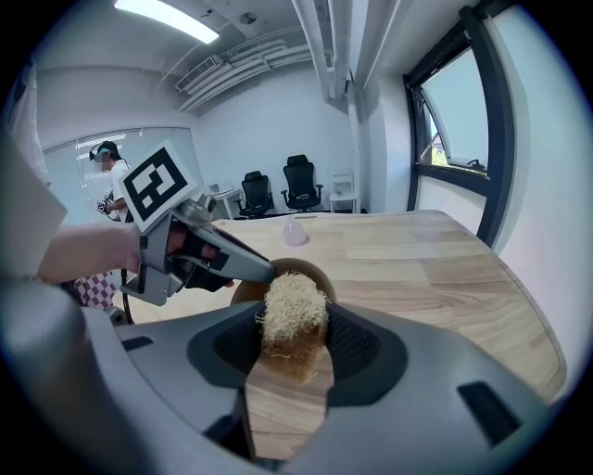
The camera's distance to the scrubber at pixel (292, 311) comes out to eight centimetres.
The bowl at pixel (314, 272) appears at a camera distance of sixteen centimetres.
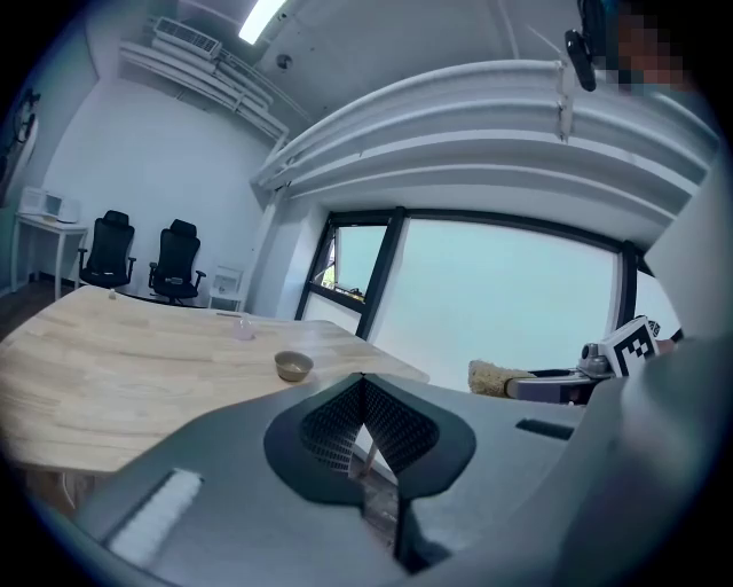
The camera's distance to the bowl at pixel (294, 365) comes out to forty-seven centimetres.
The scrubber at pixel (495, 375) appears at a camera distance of eighteen centimetres.
